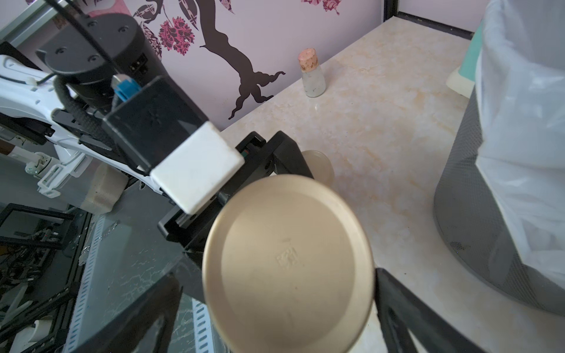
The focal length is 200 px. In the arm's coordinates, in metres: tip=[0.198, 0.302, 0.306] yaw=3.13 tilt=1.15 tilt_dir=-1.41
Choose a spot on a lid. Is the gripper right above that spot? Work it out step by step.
Lid: at (287, 263)
Spot straight below the gripper: (276, 282)
Gap right in the picture ≈ 0.006 m
Gap up in the picture ≈ 0.007 m
Picture right, in the arm's axes = (cos(yaw), sin(yaw)) = (cos(3.13), sin(3.13)) = (-1.000, 0.012)
Picture up, in the arm's axes = (-sin(yaw), cos(yaw)) = (-0.012, -1.000)
Move = gap right × picture right + gap up × picture up = 0.006 × (-1.000, 0.012) + 0.007 × (-0.012, -1.000) = (-0.006, -0.007) m
Goal = tip + move = (0.198, 0.302) + (-0.006, -0.007) = (0.192, 0.295) m
Length of the move = √((-0.006)² + (-0.007)²) = 0.009 m
Lined up (within 0.02 m)? 0.009 < 0.02, so yes
